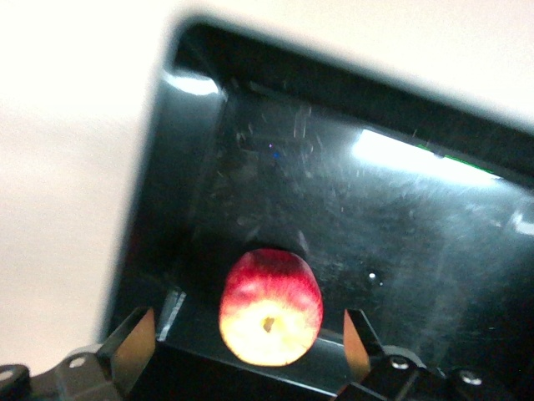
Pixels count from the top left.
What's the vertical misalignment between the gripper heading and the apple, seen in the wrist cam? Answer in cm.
Up: 0.4 centimeters.
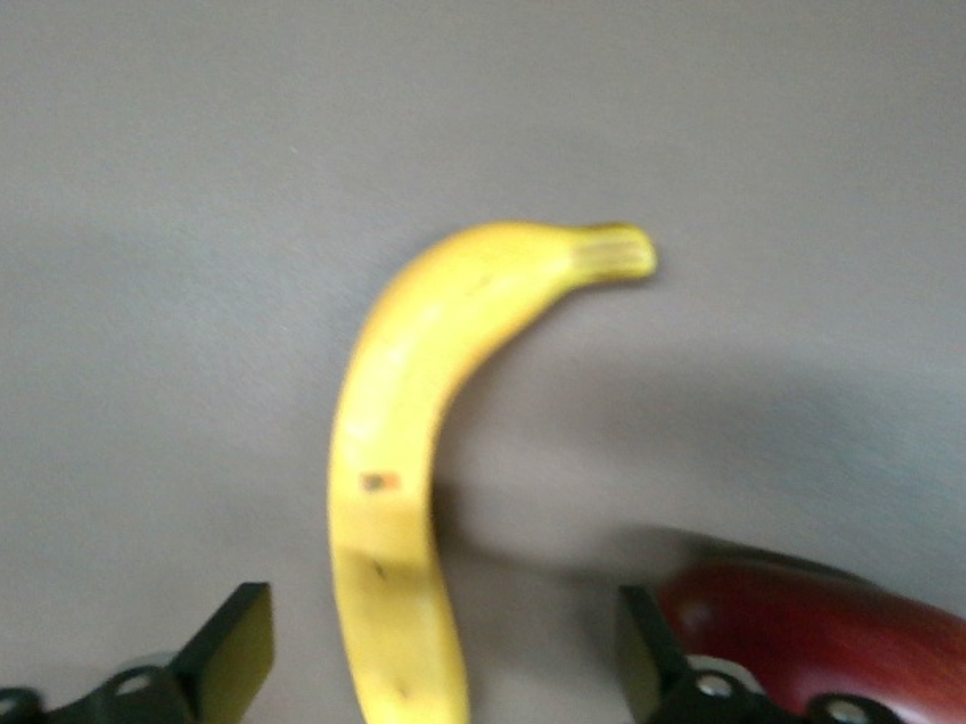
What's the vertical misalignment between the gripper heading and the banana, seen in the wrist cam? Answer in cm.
Up: 8.5 centimeters.
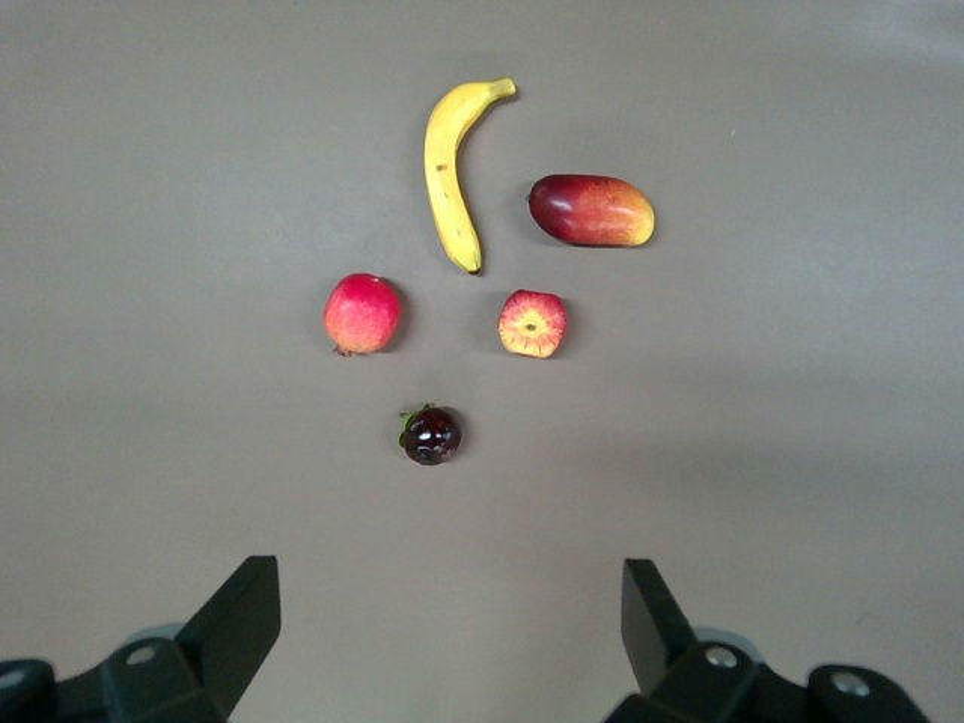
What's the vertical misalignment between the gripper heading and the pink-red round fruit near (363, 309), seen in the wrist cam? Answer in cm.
Up: 8.3 centimeters.
